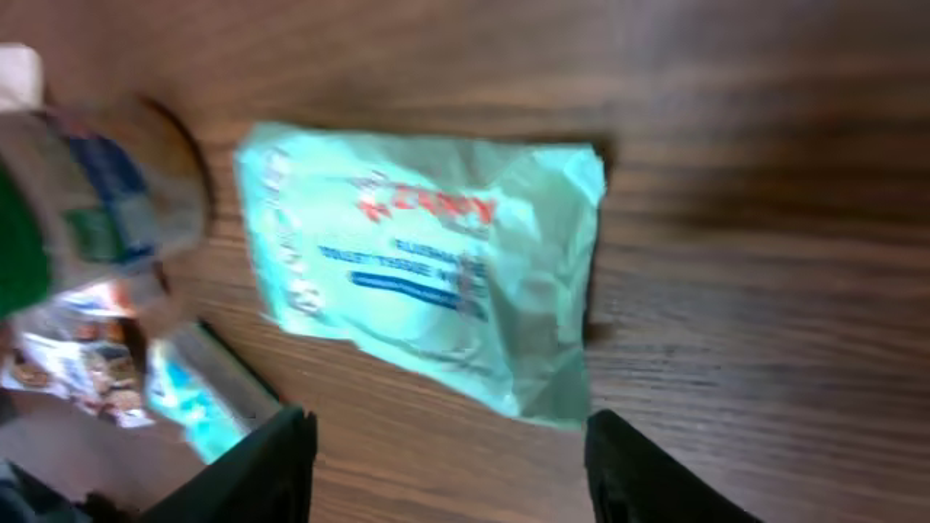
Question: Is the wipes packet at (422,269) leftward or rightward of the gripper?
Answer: Left.

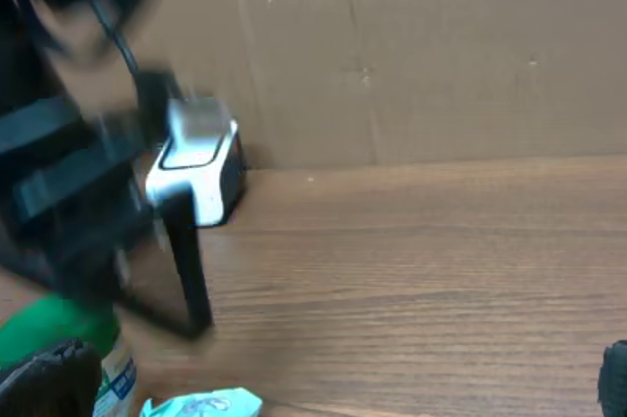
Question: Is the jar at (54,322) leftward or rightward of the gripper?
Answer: Left.

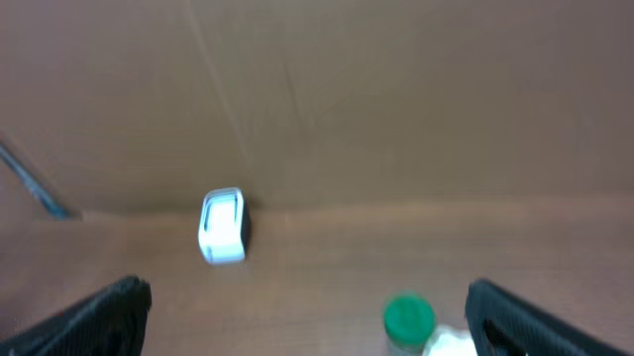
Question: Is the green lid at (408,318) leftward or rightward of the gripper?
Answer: Right.

